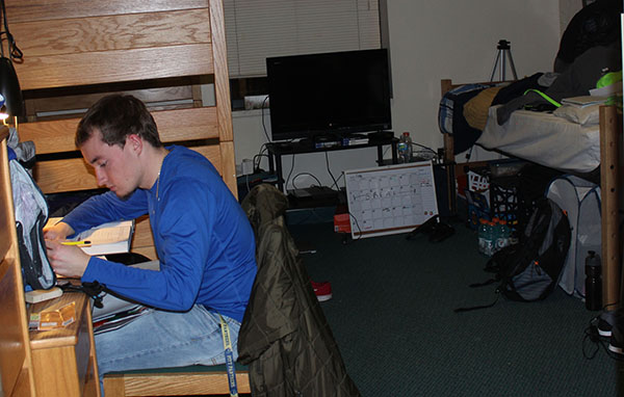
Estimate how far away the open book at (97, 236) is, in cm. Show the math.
Endpoints: (45, 228), (134, 232)
Actual size ≈ 27.4 cm
Size in pixels = √((134 − 45)² + (232 − 228)²) = 89 px
Focal length ≈ 650 px
Distance from the camera = focal length × actual size ÷ size in pixels = 650 × 27.4 ÷ 89 = 200.1 cm
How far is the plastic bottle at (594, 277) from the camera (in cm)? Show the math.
Endpoints: (593, 251), (593, 311)
Actual size ≈ 26.9 cm
Size in pixels = 311 − 251 = 60 px
Distance from the camera = focal length × actual size ÷ size in pixels = 650 × 26.9 ÷ 60 = 291.4 cm
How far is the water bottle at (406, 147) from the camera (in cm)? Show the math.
Endpoints: (405, 131), (405, 162)
Actual size ≈ 23.9 cm
Size in pixels = 162 − 131 = 31 px
Distance from the camera = focal length × actual size ÷ size in pixels = 650 × 23.9 ÷ 31 = 501.1 cm
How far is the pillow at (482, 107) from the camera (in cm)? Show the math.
Endpoints: (495, 86), (476, 130)
Actual size ≈ 33.0 cm
Size in pixels = √((495 − 476)² + (130 − 86)²) = 48 px
Distance from the camera = focal length × actual size ÷ size in pixels = 650 × 33.0 ÷ 48 = 446.9 cm
